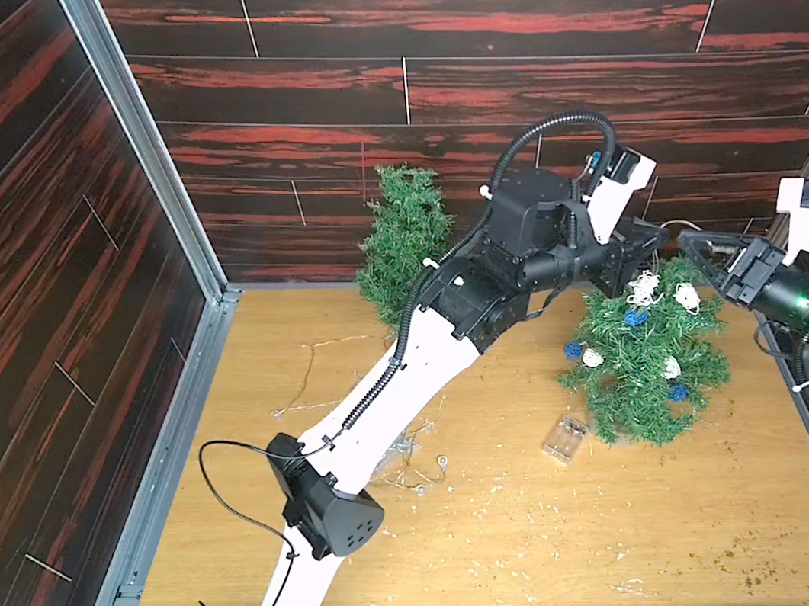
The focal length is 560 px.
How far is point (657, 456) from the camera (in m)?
0.959
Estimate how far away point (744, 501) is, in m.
0.918
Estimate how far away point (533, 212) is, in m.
0.489
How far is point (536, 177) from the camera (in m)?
0.519
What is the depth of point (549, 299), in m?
0.617
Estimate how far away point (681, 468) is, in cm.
95.4
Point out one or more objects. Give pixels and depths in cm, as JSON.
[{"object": "right clear battery box", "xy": [566, 434], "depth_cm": 98.4}]
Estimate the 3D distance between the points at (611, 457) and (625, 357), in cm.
26.6
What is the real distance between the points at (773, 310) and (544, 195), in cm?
28.2
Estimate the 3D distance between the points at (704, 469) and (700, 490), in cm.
4.4
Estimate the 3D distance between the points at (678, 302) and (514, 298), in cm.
29.0
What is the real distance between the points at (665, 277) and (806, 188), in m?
0.200
